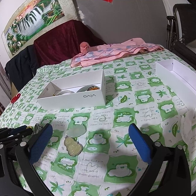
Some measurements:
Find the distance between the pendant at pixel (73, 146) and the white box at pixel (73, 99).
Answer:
10.2 centimetres
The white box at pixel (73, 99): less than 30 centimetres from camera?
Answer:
yes
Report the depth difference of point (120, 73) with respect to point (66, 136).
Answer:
12.7 centimetres
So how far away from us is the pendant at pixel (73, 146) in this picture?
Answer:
14.5 centimetres
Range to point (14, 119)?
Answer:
24.7 centimetres
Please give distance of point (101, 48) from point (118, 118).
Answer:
60.7 centimetres
